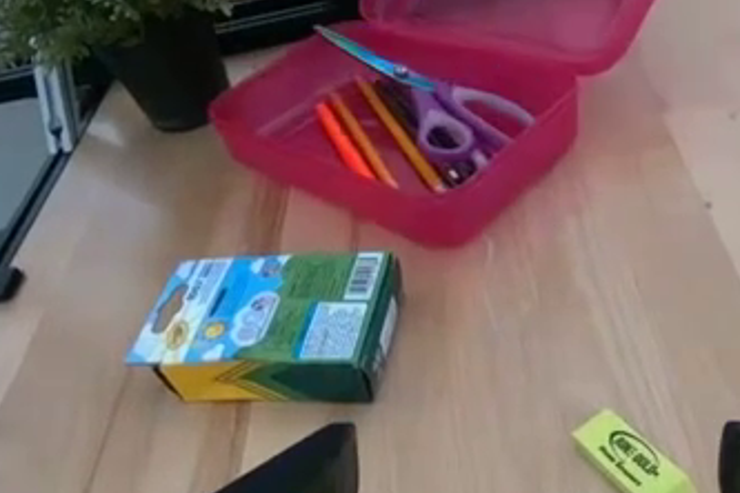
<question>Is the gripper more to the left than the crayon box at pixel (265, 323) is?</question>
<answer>no</answer>
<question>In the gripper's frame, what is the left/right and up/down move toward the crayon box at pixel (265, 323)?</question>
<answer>0.103 m to the left, 0.060 m down</answer>
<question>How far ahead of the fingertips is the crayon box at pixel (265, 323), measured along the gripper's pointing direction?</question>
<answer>~0.213 m</answer>
